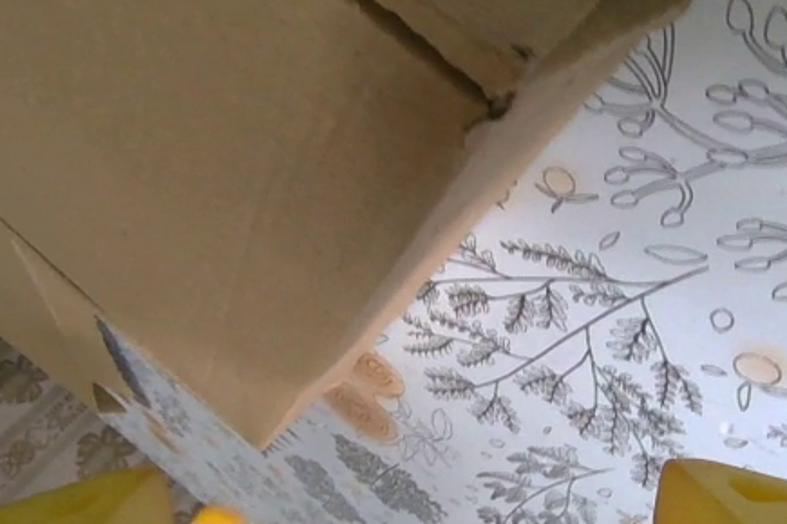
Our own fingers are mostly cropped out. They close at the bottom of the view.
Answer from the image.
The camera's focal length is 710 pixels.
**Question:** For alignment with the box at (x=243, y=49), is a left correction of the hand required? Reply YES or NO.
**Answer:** YES

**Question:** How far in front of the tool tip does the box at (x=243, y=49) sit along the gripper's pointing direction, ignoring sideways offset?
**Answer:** Around 0.03 m forward.

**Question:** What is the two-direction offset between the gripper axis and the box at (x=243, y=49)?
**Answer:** Move 0.02 m left and 0.05 m up.

